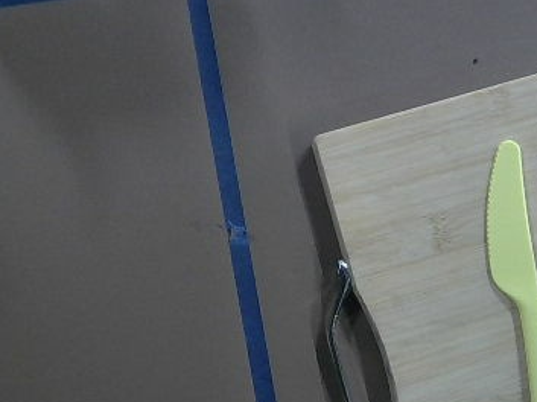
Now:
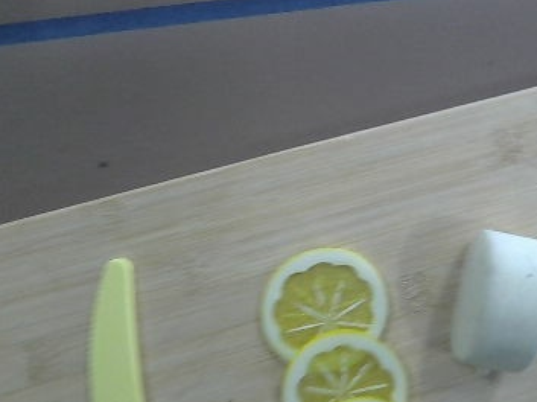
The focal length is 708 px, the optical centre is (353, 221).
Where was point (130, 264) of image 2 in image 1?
[517, 145]
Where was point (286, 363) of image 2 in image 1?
out of view
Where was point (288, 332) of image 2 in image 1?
out of view
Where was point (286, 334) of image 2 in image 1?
out of view
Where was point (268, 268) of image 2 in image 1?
out of view
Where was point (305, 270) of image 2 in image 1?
out of view
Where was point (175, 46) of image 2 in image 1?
out of view
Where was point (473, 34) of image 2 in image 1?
out of view
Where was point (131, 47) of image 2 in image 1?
out of view
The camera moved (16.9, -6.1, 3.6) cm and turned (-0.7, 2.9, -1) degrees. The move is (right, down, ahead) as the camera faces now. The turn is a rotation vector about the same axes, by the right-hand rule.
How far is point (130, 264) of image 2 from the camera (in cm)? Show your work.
Same point in image 1: (517, 145)
Lens distortion: small
Without the rotation = (517, 145) rotated by (0.7, -2.9, 1) degrees = (481, 140)
Disparity in x = 481 − 130 = 351 px
Pixels from centre = 481 − 353 = 128 px
Depth = (focal length × move right − pixels from centre × move ahead) / disparity = (708 × 16.9 − 128 × 3.6) / 351 = (11965.2 − 460.8) / 351 = 11504.4 / 351 = 32.8 cm
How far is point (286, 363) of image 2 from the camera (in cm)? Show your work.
Same point in image 1: out of view, so can't triangulate
Estimated depth ≈ 33.4 cm
